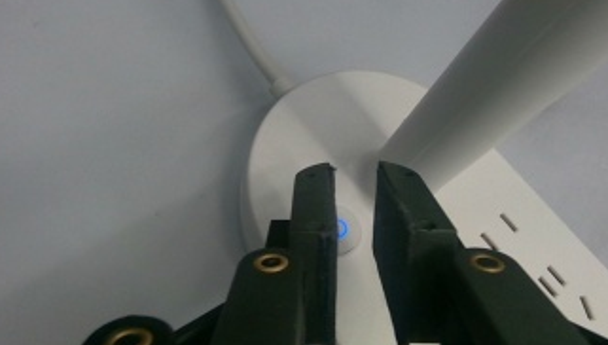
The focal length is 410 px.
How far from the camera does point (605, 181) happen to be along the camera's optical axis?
20.8 centimetres

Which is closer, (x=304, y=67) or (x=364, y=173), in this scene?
(x=364, y=173)

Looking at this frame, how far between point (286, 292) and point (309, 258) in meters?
0.013

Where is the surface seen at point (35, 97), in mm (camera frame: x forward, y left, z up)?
(161, 104, 29)

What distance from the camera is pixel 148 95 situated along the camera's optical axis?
0.563 feet

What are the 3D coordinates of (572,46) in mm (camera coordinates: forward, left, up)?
(68, -46, 21)

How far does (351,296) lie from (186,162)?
0.083 meters

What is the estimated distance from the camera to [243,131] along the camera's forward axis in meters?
0.175

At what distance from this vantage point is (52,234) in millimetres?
142

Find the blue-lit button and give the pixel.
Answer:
(341, 226)

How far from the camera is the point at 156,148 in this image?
6.41 inches

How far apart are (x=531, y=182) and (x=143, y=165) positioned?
0.176m

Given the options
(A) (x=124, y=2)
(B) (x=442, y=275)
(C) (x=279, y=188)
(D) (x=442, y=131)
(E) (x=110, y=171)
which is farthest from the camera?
(A) (x=124, y=2)

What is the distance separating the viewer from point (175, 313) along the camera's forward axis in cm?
14.0

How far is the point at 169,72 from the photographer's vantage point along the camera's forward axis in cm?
17.8

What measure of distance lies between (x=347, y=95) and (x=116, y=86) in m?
0.095

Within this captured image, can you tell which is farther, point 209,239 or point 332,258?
point 209,239

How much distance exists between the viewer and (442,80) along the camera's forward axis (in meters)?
0.095
